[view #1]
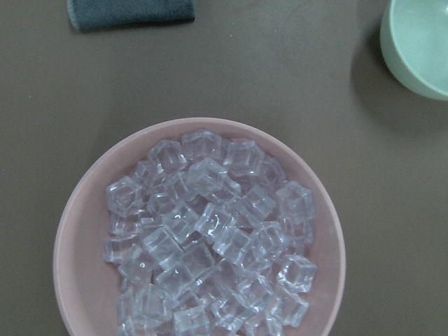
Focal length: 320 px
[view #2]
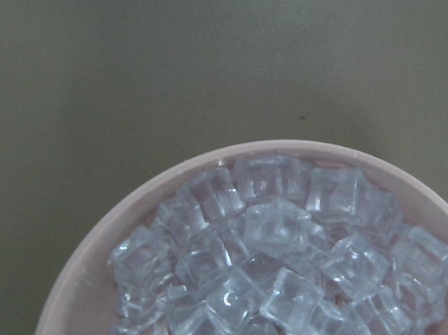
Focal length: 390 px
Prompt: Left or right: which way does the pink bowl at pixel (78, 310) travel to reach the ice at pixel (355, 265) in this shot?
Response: right

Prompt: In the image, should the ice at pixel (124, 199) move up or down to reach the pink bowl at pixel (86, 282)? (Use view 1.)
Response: down

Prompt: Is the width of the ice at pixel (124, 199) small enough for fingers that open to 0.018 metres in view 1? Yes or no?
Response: no

